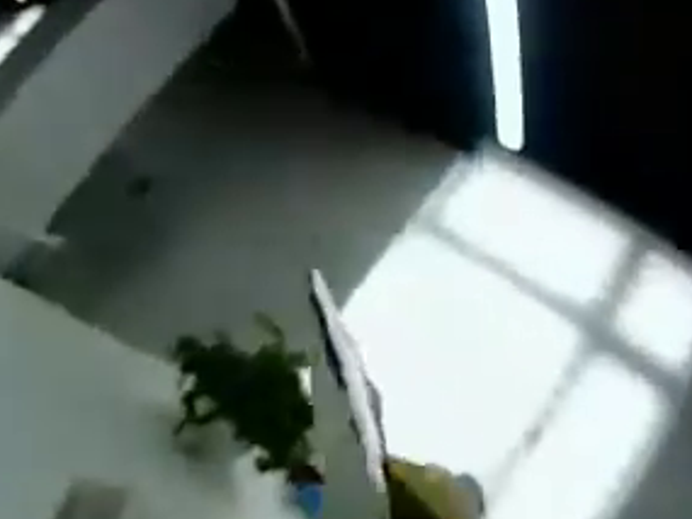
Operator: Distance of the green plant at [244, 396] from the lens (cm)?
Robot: 102.9
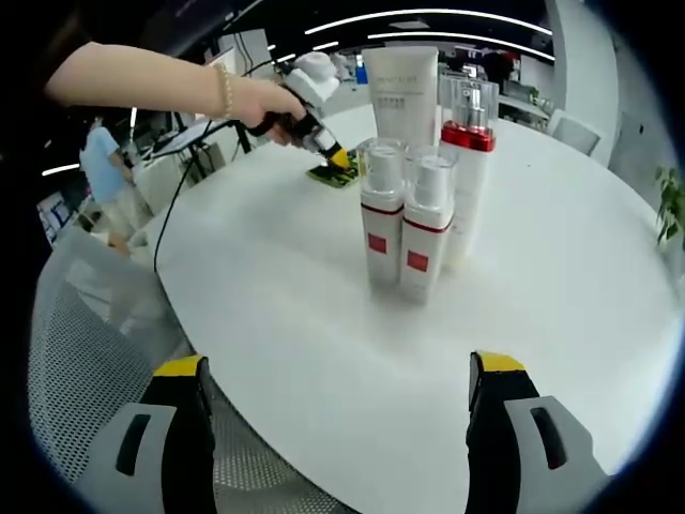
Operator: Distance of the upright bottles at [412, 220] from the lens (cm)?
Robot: 12.8
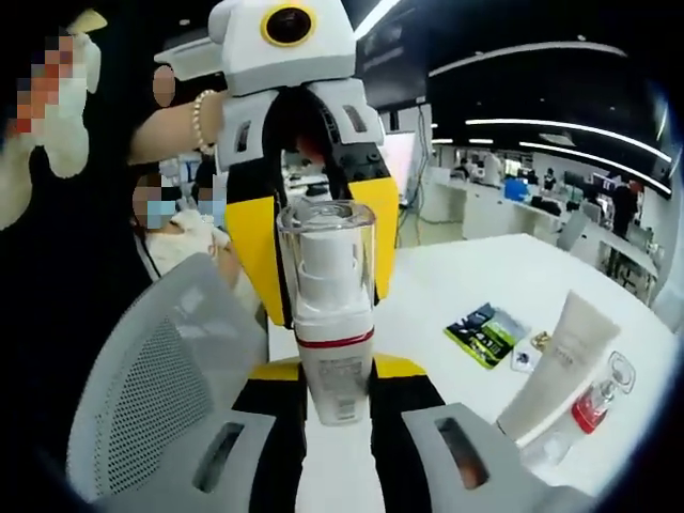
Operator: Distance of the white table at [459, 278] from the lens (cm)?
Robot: 50.2
